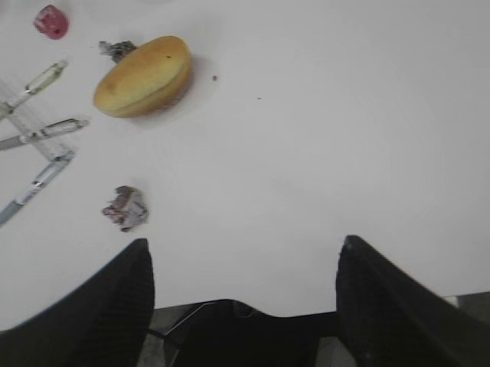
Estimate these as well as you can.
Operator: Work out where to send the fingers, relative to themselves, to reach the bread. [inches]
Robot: left by 3.4 inches, up by 0.0 inches, forward by 11.2 inches
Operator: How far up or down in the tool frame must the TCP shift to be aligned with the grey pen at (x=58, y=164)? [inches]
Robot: down by 4.3 inches
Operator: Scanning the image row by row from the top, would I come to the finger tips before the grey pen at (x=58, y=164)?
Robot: no
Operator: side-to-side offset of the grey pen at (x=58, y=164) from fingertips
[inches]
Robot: left by 8.4 inches
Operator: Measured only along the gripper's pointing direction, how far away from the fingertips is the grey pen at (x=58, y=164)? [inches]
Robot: 12.6 inches
